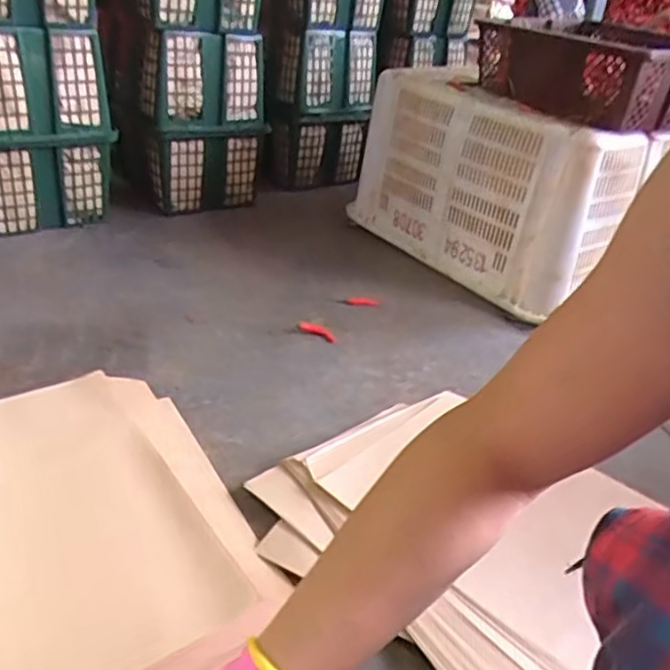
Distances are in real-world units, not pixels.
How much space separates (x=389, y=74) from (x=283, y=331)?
786 millimetres

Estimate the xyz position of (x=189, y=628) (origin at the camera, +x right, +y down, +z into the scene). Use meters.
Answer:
(-0.152, 0.307, 0.673)

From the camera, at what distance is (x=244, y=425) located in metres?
0.942

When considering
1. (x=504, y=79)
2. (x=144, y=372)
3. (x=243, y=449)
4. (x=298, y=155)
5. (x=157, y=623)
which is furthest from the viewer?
(x=298, y=155)

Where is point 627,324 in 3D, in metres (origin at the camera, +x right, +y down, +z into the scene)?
(0.144, -0.005, 0.318)

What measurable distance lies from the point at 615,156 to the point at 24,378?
1130 millimetres

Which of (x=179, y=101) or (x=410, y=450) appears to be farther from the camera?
(x=179, y=101)

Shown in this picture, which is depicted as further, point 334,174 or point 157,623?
point 334,174

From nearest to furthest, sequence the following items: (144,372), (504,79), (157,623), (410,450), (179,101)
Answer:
(410,450), (157,623), (144,372), (504,79), (179,101)

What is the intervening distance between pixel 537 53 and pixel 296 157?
2.564 ft

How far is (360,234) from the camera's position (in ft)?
5.497

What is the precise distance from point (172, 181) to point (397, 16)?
93.6 centimetres

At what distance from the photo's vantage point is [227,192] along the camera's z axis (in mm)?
1791

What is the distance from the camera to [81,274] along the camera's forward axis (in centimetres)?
135.3

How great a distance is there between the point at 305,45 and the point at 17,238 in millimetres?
992

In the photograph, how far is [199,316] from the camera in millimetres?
1260

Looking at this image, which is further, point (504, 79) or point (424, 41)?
point (424, 41)

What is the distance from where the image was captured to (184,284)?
4.523ft

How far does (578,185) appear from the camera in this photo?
1234mm

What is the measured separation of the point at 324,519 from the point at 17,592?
0.341 meters

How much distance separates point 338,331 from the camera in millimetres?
1224

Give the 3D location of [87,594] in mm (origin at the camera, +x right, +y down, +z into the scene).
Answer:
(-265, 278, 686)

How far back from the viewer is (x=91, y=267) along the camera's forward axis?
1.386m
